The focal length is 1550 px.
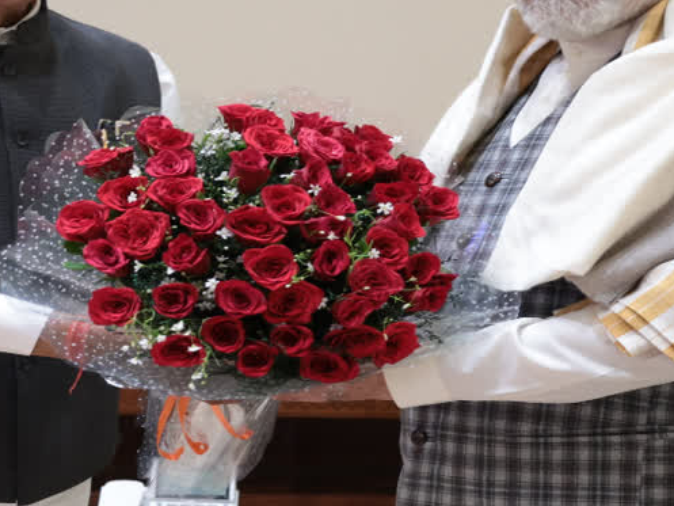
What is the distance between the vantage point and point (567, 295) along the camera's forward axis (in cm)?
197

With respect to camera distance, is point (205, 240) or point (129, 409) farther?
point (129, 409)

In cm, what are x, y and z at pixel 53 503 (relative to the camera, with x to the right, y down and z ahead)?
(-39, 34, 211)

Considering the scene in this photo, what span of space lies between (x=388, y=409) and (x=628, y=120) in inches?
73.8

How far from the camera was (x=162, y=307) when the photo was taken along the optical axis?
1.73 metres

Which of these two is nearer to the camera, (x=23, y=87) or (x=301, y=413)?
(x=23, y=87)

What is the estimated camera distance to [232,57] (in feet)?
12.9

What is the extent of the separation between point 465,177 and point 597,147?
379mm

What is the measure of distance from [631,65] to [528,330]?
340mm

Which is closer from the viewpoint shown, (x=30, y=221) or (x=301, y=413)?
(x=30, y=221)

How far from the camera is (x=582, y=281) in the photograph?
1.88 m

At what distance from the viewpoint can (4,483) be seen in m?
2.02

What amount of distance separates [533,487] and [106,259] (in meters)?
0.62

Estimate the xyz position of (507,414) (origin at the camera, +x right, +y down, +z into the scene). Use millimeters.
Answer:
(215, 203, 1982)

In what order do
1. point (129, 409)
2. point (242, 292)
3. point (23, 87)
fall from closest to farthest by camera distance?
1. point (242, 292)
2. point (23, 87)
3. point (129, 409)

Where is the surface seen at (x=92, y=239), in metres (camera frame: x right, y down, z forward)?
(-0.28, -0.02, 1.79)

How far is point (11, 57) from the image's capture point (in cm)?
211

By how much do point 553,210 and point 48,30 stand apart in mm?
777

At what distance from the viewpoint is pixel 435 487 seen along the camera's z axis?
202 cm

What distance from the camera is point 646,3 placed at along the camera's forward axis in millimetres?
2069

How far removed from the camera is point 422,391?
193cm

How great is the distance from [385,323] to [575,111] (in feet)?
1.19

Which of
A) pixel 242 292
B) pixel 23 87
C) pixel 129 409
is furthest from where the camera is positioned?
pixel 129 409
